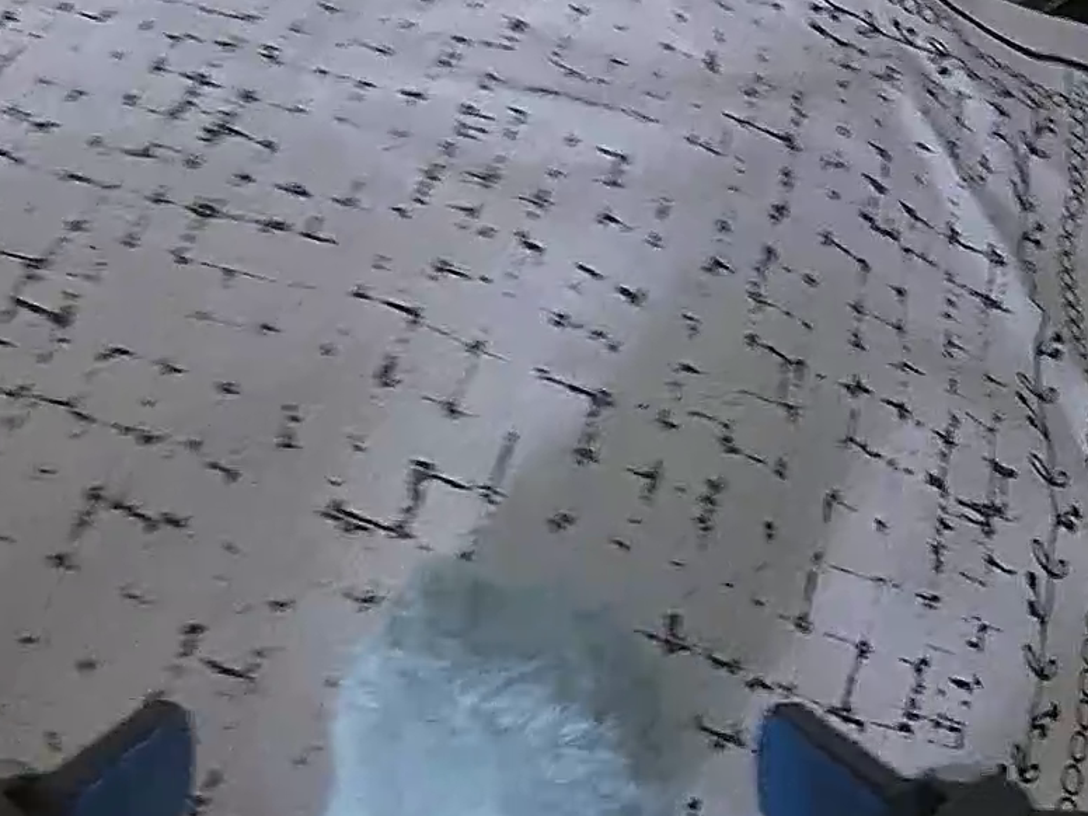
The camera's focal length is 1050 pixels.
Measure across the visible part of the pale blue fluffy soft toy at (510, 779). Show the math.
Actual span ≈ 6.3 cm
Edges: (328, 779), (669, 779)
Span in pixels = 669 − 328 = 341 px
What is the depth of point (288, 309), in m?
0.305
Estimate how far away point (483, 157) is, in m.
0.349
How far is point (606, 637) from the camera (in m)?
0.200
